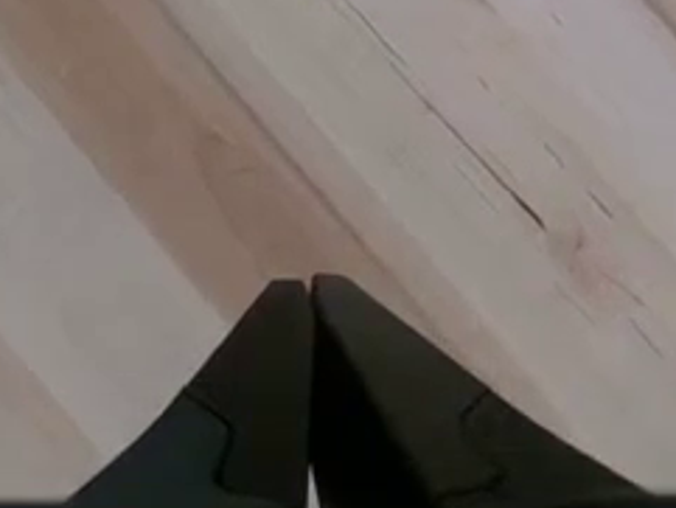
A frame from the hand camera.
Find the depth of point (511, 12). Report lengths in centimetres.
19.2 centimetres
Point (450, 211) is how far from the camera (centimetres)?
20.0 centimetres
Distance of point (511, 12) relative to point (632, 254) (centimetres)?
5.6 centimetres
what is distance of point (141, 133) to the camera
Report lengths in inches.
7.8 inches
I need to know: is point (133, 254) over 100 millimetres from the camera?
yes
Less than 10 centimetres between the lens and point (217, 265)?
no
